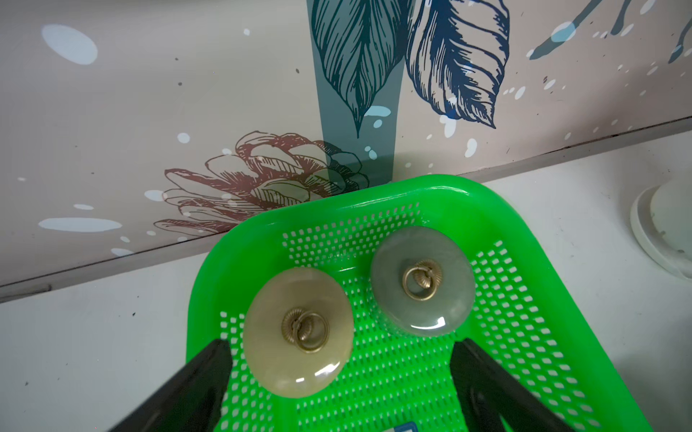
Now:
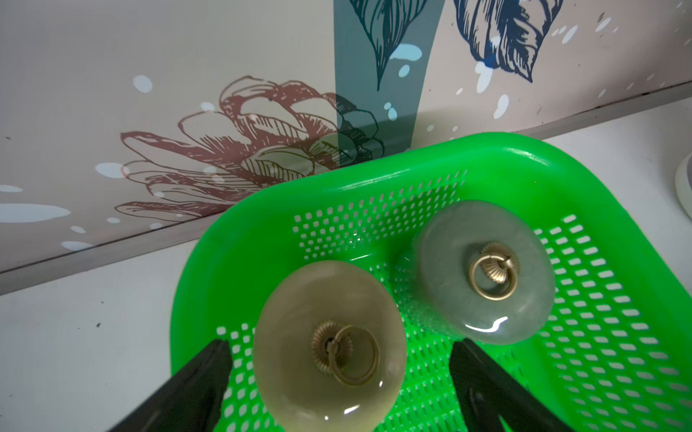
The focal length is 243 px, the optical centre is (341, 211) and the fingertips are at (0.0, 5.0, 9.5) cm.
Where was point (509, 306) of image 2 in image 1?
[430, 306]
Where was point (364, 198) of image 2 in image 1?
[335, 222]
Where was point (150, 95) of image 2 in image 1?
[186, 144]
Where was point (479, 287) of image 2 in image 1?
[409, 290]
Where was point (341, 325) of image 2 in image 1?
[304, 311]
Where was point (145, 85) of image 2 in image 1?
[185, 139]
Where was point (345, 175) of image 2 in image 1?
[320, 204]
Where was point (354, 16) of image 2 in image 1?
[333, 90]
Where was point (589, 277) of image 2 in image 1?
[514, 291]
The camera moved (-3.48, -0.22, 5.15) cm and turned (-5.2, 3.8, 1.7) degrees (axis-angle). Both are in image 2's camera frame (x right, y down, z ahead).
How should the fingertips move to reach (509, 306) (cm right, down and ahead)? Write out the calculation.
In image 1: (430, 306)
Lens distortion: small
Corrected for the turn = (430, 306) rotated by (5.2, -3.8, -1.7) degrees = (412, 277)
Parallax in x = 412 - 509 = -97 px
Pixels from centre = 412 - 341 = 71 px
Depth = (focal length * move right - pixels from centre * move ahead) / parallax = (243 * (-3.48) - 71 * 5.15) / (-97) = (-845.64 - 365.65) / (-97) = -1211.29 / (-97) = 12.5 cm
Right of the camera: about 8.6 cm
Down from the camera: about 4.6 cm
Offset = (right, down, depth) - fingertips = (8.6, 4.6, 12.5) - (0.0, 5.0, 9.5) = (8.6, -0.4, 3.0) cm
Between the fingers? no
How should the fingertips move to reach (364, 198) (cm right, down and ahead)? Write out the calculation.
In image 1: (335, 222)
Lens distortion: small
Corrected for the turn = (335, 222) rotated by (5.2, -3.8, -1.7) degrees = (319, 200)
Parallax in x = 319 - 364 = -45 px
Pixels from centre = 319 - 341 = -22 px
Depth = (focal length * move right - pixels from centre * move ahead) / parallax = (243 * (-3.48) - (-22) * 5.15) / (-45) = (-845.64 - (-113.3)) / (-45) = -732.34 / (-45) = 16.3 cm
Right of the camera = (x - centre x) * depth / focal length = (364 - 341) * 16.3 / 243 = 1.5 cm
Down from the camera = (y - centre y) * depth / focal length = (198 - 211) * 16.3 / 243 = -0.9 cm
Offset = (right, down, depth) - fingertips = (1.5, -0.9, 16.3) - (0.0, 5.0, 9.5) = (1.5, -5.9, 6.8) cm
Between the fingers? no
